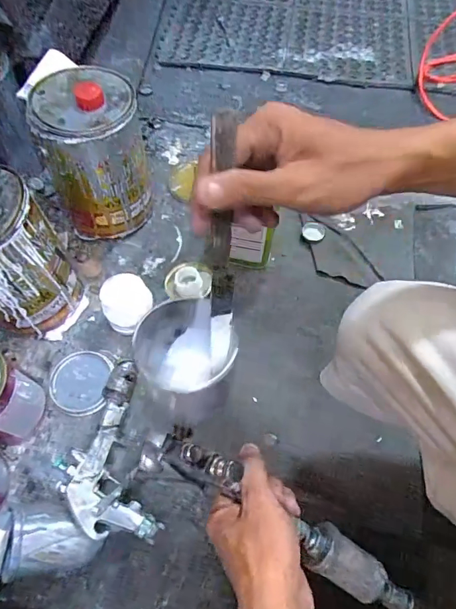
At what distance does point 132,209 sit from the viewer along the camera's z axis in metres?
0.750

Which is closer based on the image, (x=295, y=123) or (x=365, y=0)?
(x=295, y=123)

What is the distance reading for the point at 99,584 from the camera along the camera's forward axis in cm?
53.6

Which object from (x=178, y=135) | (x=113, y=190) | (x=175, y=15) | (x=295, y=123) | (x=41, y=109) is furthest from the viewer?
(x=175, y=15)

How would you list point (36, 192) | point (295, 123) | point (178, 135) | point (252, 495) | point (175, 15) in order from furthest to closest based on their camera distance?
point (175, 15)
point (178, 135)
point (36, 192)
point (252, 495)
point (295, 123)

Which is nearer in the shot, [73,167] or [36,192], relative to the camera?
[73,167]

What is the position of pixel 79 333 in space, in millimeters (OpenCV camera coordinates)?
(-241, 47, 700)

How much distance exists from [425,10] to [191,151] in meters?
0.819

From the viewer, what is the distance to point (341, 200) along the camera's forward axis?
10.71 inches

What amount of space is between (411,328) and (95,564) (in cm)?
48.0

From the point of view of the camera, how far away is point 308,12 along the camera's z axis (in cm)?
113.2

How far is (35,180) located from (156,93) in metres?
0.346

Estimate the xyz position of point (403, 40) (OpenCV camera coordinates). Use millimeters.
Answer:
(431, -646, 1061)

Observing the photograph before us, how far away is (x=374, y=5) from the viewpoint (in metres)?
1.143

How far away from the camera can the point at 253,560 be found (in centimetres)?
29.1

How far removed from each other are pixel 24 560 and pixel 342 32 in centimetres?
125.9

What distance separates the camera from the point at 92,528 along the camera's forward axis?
495 mm

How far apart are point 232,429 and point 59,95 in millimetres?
541

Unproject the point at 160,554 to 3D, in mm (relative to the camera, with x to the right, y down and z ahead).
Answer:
(-85, 315, 546)

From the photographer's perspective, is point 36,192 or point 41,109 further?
point 36,192

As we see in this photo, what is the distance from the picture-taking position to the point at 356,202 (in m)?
0.276

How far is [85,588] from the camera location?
1.763 feet

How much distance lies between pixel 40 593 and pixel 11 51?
0.843 metres
